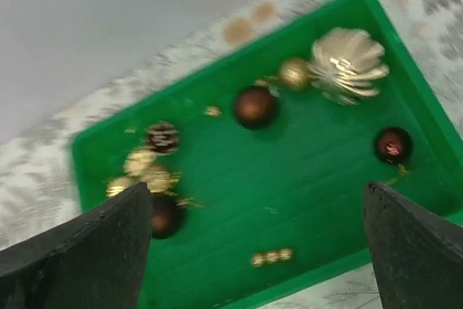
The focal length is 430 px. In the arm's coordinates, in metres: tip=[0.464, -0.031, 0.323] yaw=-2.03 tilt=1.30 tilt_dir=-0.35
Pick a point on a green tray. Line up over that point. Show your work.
Green tray: pixel (279, 187)
Going straight down, the gripper lands at: (357, 270)
Gap right in the image ≈ -0.079 m
Gap up in the image ≈ 0.092 m
Image right, in the arm's axes = (cos(yaw), sin(yaw)) = (cos(-2.03), sin(-2.03)) = (-0.443, -0.896)
Image up, in the arm's axes = (-sin(yaw), cos(yaw)) = (0.896, -0.443)
Move = gap right * image right + gap up * image up = -0.079 * (-0.443, -0.896) + 0.092 * (0.896, -0.443) = (0.117, 0.030) m
New position = tip + move = (0.464, -0.031) + (0.117, 0.030) = (0.581, -0.001) m
Length of the move = sqrt(0.117^2 + 0.030^2) = 0.121 m
Lined up already (within 0.02 m)? 0.121 >= 0.02, so no
